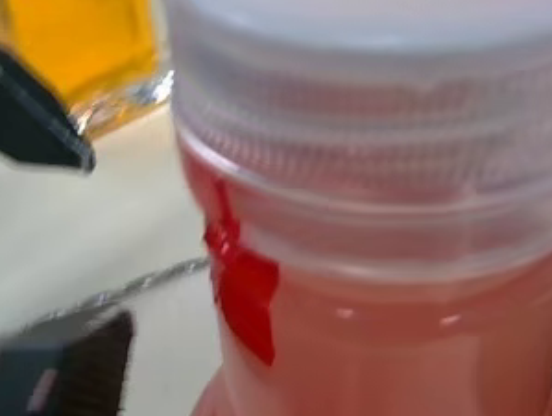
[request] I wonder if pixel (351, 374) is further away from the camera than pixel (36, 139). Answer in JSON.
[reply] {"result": false}
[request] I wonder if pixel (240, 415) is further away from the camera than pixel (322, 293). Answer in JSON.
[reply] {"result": true}
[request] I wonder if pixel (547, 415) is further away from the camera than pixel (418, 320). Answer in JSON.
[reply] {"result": true}
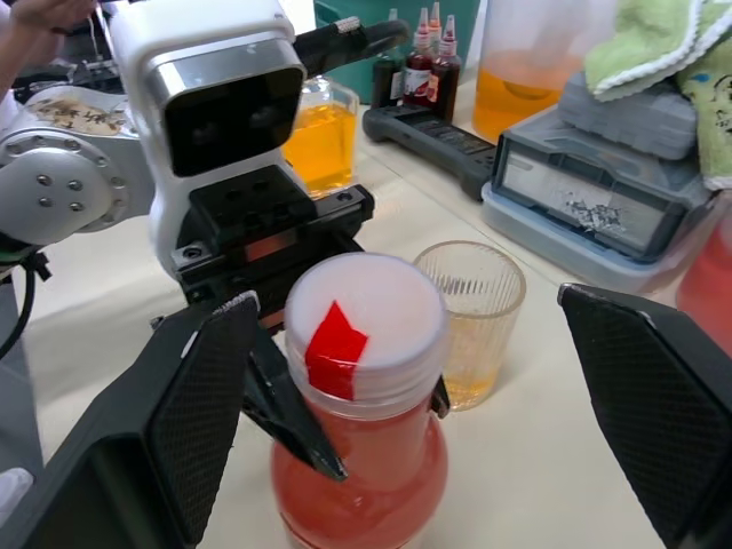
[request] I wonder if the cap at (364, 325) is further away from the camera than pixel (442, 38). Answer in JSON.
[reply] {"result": false}
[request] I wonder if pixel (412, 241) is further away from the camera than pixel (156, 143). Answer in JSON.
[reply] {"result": true}
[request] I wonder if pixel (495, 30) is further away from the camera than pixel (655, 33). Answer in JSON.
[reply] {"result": true}
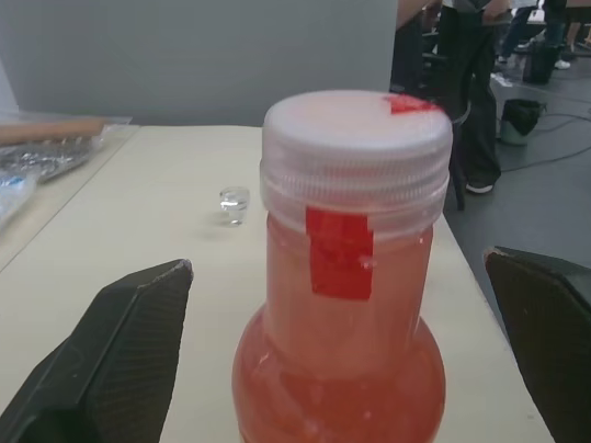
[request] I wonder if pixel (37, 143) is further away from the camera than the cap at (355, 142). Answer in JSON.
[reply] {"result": true}
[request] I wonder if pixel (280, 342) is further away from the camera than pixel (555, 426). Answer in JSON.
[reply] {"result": true}
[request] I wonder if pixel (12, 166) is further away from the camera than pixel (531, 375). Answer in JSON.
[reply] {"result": true}
